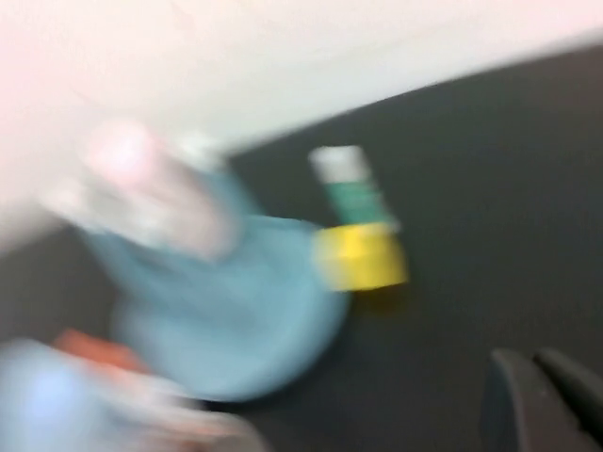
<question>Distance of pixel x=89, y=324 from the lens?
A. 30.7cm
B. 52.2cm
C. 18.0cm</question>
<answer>B.</answer>
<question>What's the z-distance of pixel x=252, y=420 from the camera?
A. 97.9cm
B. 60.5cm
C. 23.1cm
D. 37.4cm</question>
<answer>D.</answer>
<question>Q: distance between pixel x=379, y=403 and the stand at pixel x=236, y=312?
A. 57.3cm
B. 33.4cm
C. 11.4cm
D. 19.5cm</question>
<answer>C.</answer>
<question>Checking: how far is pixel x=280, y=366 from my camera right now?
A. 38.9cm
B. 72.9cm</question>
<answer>A.</answer>
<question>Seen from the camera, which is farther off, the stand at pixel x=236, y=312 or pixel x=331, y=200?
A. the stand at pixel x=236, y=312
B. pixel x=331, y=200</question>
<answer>B.</answer>
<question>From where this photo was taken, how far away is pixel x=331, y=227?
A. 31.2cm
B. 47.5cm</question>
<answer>B.</answer>
